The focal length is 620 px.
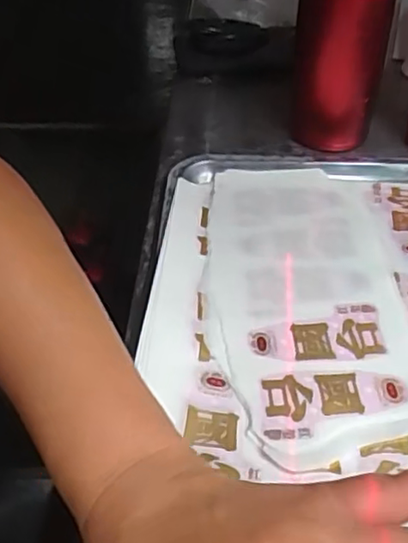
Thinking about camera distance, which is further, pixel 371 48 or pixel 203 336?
pixel 371 48

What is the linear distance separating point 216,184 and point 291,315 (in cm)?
16.8

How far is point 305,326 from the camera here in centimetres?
42.1

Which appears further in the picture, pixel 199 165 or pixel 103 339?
pixel 199 165

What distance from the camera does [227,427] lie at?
37.0cm

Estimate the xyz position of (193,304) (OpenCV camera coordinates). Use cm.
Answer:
(-0.7, 2.3, 43.9)

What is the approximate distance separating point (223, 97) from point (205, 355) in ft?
1.23

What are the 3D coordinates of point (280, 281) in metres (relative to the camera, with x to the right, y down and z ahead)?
(0.057, 0.008, 0.456)

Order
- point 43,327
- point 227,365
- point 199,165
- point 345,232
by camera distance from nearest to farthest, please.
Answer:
point 43,327 → point 227,365 → point 345,232 → point 199,165

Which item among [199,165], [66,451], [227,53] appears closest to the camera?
[66,451]

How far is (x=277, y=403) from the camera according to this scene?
381mm

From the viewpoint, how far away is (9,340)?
0.29 m

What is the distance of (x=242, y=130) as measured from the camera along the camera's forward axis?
24.89 inches

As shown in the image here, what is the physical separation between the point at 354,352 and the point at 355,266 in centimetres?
8.1

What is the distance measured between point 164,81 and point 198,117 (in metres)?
1.66

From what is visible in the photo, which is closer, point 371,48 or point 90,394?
point 90,394

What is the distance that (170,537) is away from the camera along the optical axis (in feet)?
0.71

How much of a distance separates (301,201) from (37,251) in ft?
0.88

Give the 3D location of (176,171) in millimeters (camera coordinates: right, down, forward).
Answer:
(-23, -87, 541)

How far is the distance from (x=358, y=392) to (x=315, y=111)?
13.26 inches

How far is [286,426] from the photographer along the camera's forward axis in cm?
36.7

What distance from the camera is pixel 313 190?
21.04 inches

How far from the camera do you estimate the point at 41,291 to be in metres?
0.30
